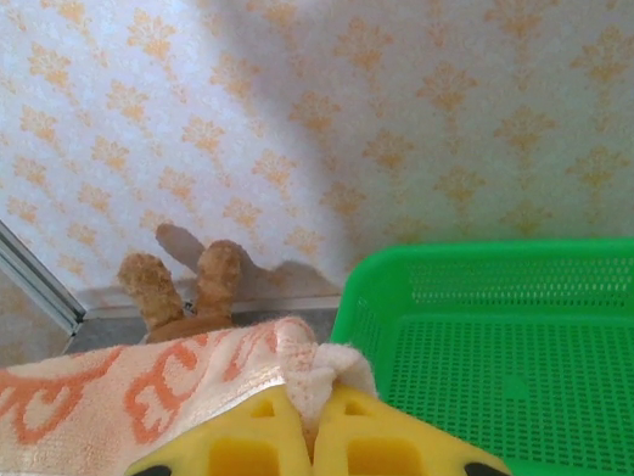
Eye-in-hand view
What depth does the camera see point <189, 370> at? Around 5.3 in.
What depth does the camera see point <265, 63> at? Around 19.5 in.
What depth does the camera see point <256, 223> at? Around 25.9 in.
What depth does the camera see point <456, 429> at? Around 19.9 in.
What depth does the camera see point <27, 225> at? Around 29.7 in.
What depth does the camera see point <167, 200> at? Around 25.9 in.
